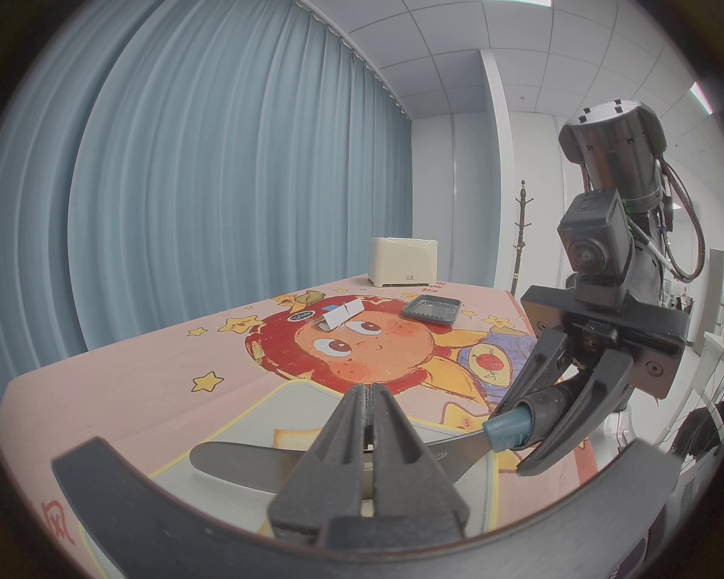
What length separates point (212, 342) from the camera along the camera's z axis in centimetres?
24.6

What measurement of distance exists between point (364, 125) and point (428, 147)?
5.152 ft

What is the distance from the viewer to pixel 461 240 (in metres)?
2.511

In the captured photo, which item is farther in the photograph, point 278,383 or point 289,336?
point 289,336

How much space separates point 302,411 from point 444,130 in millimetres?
3486

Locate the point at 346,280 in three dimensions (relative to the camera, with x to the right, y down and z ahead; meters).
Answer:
(-0.058, -0.024, 0.690)

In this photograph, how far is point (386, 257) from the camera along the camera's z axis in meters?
0.620

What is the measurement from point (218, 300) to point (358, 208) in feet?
4.023

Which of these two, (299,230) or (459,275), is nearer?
(299,230)

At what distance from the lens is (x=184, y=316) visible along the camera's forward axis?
626mm

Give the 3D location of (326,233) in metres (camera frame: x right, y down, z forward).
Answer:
(-0.238, -0.355, 1.258)

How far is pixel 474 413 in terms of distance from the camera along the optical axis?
14.3 cm

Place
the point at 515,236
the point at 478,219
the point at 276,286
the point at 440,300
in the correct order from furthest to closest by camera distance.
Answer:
the point at 478,219 > the point at 515,236 > the point at 276,286 > the point at 440,300

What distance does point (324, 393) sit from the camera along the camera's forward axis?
6.77 inches

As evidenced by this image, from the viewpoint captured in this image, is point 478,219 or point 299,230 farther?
point 478,219

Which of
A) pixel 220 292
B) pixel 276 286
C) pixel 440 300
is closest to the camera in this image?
pixel 440 300

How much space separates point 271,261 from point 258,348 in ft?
2.703

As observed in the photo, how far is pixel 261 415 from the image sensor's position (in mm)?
136

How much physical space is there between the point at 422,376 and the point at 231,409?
0.197 meters

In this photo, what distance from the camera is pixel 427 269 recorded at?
2.154ft

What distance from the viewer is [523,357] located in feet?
0.714

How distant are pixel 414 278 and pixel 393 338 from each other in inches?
15.60

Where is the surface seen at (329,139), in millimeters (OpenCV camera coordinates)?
(-225, -996, 1114)
